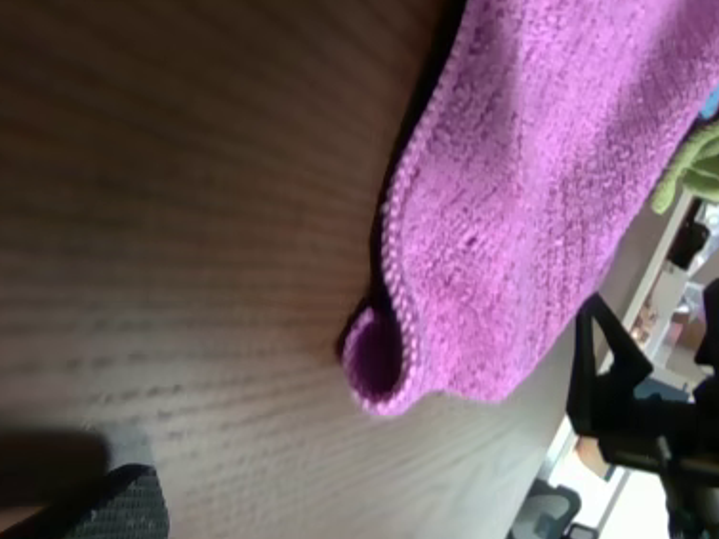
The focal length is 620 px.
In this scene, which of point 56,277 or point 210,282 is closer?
point 56,277

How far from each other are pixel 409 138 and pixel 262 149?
0.043 meters

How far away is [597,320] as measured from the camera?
38.0cm

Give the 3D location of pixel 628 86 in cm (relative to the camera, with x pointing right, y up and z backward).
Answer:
(10.4, 7.1, -22.8)

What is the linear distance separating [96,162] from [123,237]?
0.011 metres

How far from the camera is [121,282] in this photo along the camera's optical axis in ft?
0.275

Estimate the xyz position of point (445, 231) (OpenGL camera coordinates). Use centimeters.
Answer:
(2.1, 0.9, -14.9)

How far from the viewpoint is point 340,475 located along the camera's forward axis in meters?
0.183

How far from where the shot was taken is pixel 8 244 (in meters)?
0.069

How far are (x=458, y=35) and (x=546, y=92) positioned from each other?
2.34 inches

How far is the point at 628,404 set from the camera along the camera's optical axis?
36.1cm

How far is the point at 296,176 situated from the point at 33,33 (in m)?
0.047

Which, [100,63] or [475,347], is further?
[475,347]

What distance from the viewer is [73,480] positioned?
3.65 inches

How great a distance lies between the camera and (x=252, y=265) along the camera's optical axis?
105 millimetres

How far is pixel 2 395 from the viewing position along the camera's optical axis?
77 millimetres

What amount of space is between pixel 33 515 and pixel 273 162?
5.6 centimetres

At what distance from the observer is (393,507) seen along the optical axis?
25.0cm

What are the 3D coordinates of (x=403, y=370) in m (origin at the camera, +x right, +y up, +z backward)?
(0.011, -0.025, -0.153)

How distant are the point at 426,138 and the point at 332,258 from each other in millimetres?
32

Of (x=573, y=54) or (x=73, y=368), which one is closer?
(x=73, y=368)

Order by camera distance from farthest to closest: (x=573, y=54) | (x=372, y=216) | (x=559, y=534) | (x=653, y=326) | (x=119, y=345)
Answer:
(x=559, y=534) → (x=653, y=326) → (x=573, y=54) → (x=372, y=216) → (x=119, y=345)

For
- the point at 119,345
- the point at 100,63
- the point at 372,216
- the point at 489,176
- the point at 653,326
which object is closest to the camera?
the point at 100,63
